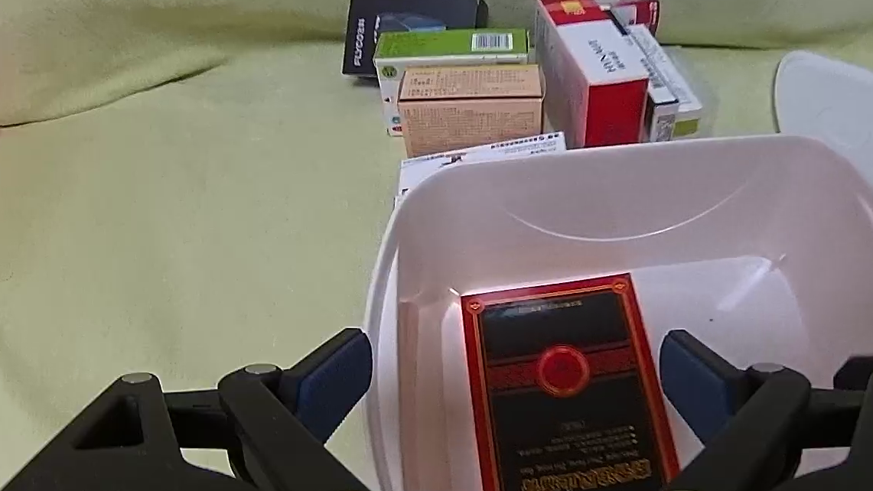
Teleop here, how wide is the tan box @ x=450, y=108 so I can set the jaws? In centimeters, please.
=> 6.2
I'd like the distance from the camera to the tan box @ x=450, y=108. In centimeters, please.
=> 40.9
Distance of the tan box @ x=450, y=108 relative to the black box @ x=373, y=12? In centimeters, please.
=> 16.3
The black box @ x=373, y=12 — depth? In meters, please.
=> 0.496
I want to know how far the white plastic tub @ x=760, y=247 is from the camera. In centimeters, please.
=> 38.5
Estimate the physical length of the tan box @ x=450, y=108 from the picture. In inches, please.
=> 4.2
